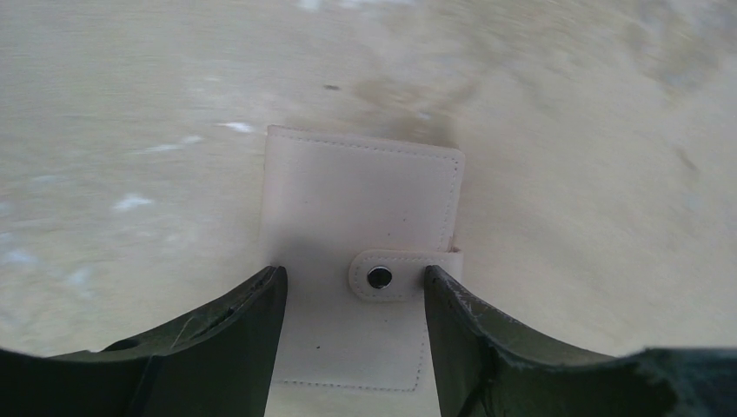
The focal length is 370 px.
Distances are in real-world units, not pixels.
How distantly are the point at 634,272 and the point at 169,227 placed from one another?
0.21 m

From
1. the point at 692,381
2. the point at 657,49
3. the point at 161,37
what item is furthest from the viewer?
the point at 657,49

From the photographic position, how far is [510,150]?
156 mm

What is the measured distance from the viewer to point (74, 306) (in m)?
0.14

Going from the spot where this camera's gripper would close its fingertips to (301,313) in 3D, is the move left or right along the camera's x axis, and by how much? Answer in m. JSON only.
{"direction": "left", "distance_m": 0.020}

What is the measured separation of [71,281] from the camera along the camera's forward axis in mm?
143

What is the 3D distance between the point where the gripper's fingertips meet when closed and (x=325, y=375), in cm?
4.2

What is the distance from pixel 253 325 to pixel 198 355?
0.03m

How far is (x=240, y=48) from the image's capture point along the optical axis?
0.13 meters

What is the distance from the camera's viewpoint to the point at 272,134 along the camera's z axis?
128 millimetres

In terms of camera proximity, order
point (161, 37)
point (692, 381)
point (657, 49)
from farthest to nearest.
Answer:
point (657, 49) → point (161, 37) → point (692, 381)

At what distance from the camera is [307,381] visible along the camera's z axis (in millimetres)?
150

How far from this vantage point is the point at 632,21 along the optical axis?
15.2cm

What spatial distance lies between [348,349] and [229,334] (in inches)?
2.74

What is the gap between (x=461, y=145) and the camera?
0.15 m

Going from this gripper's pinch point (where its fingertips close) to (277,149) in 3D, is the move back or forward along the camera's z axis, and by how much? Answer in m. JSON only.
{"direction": "back", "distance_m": 0.019}

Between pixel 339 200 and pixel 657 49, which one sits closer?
pixel 339 200

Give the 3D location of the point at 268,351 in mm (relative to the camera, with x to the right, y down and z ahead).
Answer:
(-34, 44, 118)

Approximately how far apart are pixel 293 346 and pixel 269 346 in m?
0.03

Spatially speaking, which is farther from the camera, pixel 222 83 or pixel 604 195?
pixel 604 195

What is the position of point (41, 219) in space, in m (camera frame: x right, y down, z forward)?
(-0.123, 0.003, 0.137)

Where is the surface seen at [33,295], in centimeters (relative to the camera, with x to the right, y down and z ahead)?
(-13.1, 3.2, 14.2)

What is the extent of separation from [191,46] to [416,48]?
82mm

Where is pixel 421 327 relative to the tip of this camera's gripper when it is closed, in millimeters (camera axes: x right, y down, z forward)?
(26, 21, 1)

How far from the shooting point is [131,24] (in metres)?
0.13

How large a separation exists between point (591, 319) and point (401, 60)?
0.15 m
